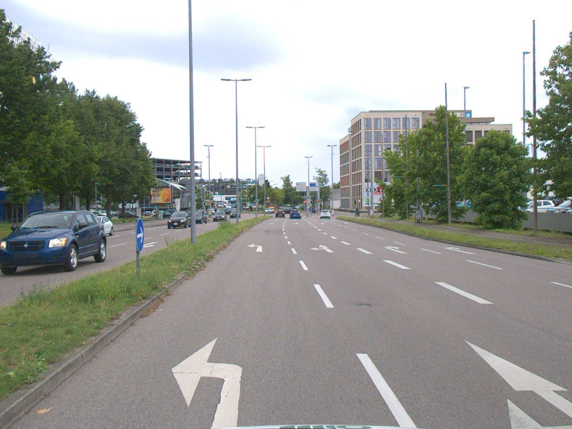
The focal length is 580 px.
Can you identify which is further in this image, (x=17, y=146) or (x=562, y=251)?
(x=17, y=146)

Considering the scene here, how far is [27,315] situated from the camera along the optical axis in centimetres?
752

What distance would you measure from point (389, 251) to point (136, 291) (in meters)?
15.0

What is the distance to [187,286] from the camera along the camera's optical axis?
37.6 feet

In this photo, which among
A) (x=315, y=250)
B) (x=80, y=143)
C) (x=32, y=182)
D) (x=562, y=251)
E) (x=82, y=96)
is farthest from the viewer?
(x=82, y=96)

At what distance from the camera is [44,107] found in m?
40.7

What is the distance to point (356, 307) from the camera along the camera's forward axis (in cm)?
934

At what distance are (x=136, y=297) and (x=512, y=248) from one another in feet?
59.6

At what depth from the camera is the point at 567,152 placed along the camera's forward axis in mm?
26732

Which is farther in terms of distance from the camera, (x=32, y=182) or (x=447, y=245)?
(x=32, y=182)

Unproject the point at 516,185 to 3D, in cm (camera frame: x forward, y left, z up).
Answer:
(3917, -1576, 192)

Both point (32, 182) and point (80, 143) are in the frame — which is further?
point (80, 143)

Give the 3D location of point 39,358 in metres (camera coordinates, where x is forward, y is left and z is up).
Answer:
(5.27, 2.24, -1.24)

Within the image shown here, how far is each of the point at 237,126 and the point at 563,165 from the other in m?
29.3

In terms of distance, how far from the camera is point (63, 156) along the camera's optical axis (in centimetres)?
6074

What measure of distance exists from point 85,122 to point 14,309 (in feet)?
217

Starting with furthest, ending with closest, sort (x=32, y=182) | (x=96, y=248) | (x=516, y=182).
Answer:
(x=32, y=182) → (x=516, y=182) → (x=96, y=248)

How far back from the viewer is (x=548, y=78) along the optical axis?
2831cm

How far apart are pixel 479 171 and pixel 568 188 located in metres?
13.8

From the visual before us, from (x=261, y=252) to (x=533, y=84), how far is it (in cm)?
1956

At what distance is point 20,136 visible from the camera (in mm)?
41401

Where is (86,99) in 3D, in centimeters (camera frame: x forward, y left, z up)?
(7162, 2468, 1357)

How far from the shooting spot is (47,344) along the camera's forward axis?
590 centimetres
